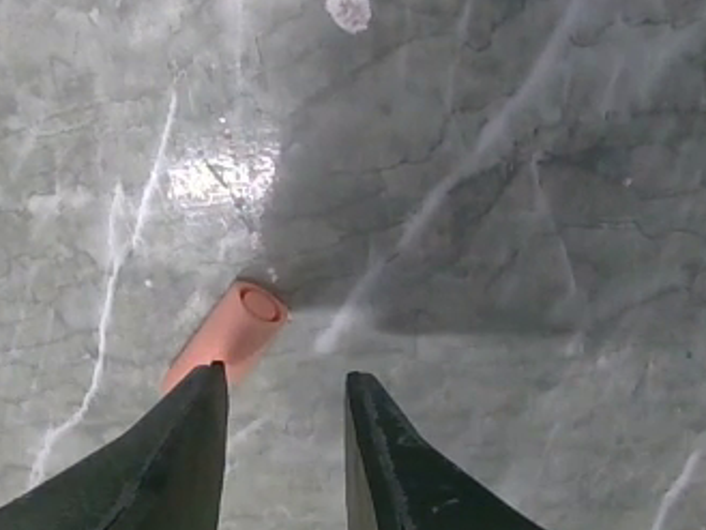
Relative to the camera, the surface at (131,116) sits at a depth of 5.9 in.
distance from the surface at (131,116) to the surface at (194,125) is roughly 0.4 in
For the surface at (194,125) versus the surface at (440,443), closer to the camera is the surface at (194,125).
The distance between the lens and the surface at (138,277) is 6.5 in.
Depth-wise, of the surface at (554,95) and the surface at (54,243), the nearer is the surface at (554,95).
